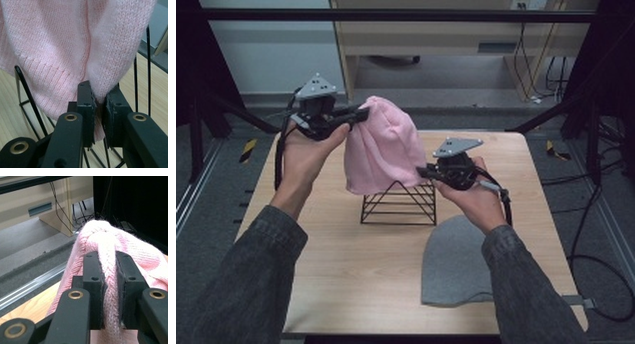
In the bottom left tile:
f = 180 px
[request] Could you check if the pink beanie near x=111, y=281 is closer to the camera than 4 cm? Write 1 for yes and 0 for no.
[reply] 0
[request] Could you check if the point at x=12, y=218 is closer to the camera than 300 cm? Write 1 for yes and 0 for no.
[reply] 1
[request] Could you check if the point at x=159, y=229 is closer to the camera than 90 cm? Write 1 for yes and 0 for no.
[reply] 0
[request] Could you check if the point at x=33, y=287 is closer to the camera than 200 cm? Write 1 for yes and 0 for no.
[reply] 1
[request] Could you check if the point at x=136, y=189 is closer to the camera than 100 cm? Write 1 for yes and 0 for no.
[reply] 0
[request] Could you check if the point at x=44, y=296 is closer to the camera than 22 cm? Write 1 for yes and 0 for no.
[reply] 0
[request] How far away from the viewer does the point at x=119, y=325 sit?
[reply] approximately 8.9 cm
